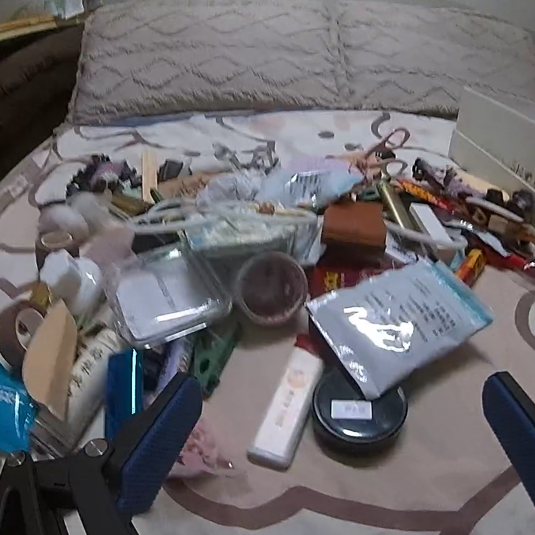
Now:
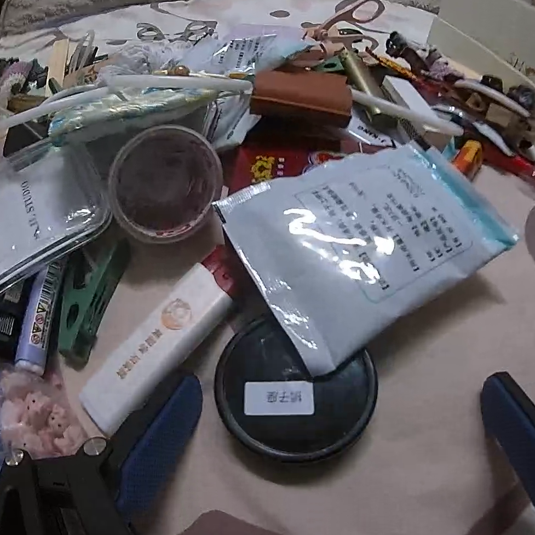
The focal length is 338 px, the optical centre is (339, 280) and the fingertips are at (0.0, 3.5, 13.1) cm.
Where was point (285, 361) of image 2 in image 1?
[351, 390]
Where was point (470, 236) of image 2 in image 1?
[462, 319]
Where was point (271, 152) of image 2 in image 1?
[335, 269]
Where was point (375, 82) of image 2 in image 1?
[403, 208]
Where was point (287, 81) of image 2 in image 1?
[344, 218]
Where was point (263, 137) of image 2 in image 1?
[330, 259]
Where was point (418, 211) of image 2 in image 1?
[427, 306]
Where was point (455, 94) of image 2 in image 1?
[465, 209]
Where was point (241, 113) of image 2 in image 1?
[312, 240]
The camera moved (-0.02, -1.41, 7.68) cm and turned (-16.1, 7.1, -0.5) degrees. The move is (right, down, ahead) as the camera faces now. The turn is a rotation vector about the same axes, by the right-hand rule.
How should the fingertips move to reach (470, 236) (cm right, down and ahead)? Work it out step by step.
In image 1: (462, 319)
Lens distortion: small
Corrected for the turn = (462, 319) rotated by (16.1, -7.1, 0.5) degrees = (417, 224)
Parallax in x = 417 − 470 = -53 px
Pixels from centre = 417 − 339 = 78 px
Depth = (focal length × move right − pixels from centre × move ahead) / parallax = (338 × (-0.02) − 78 × 7.68) / (-53) = (-6.76 − 599.04) / (-53) = -605.8 / (-53) = 11.4 cm
Right of the camera ≈ 4.7 cm
Down from the camera ≈ -1.6 cm
From the fingertips = (right, down, depth) − fingertips = (4.7, -1.6, 11.4) − (0.0, 3.5, 13.1) = (4.7, -5.1, -1.7) cm
Is that point where the fingertips would close? no
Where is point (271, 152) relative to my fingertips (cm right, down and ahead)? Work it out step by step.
In image 1: (335, 269)
Lens distortion: too large to triangulate
Depth ≈ 13.3 cm
Right of the camera ≈ -2.9 cm
Down from the camera ≈ -5.4 cm
From the fingertips = (right, down, depth) − fingertips = (-2.9, -5.4, 13.3) − (0.0, 3.5, 13.1) = (-2.9, -8.9, 0.2) cm
Is that point where the fingertips would close? no
